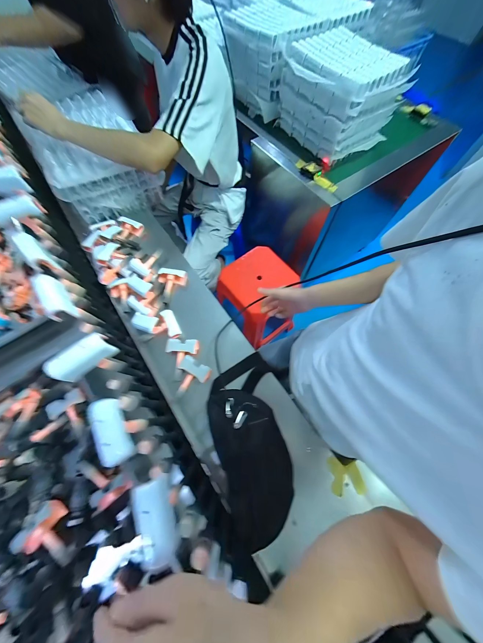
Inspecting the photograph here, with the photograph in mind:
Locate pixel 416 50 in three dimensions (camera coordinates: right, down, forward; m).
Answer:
(1.171, -1.817, 1.437)

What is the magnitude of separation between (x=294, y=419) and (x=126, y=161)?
2.695 ft

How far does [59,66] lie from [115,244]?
32.77 inches

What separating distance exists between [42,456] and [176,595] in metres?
0.48

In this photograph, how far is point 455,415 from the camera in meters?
0.19

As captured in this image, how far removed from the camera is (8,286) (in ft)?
2.01

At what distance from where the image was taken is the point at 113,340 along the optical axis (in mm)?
478

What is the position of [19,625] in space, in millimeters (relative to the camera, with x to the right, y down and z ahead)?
(-368, 505, 356)

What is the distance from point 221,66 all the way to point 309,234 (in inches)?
38.99

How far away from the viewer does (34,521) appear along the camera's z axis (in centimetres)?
40.5

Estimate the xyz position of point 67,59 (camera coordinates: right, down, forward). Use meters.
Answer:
(-0.702, -1.055, 0.856)

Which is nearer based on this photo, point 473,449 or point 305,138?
point 473,449

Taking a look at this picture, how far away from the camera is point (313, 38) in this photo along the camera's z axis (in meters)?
0.84

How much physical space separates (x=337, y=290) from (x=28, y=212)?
25.95 inches

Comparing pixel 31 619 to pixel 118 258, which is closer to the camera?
pixel 31 619

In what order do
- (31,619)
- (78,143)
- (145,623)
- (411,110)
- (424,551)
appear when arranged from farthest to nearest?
1. (411,110)
2. (78,143)
3. (31,619)
4. (424,551)
5. (145,623)

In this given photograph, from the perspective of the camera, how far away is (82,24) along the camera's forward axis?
2.338ft

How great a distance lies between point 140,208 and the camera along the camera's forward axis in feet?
2.44

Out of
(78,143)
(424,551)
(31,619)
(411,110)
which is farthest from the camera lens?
(411,110)

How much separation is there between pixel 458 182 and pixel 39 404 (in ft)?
2.63

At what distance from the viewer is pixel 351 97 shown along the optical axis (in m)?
0.70

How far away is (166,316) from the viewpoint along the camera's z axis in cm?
56.6
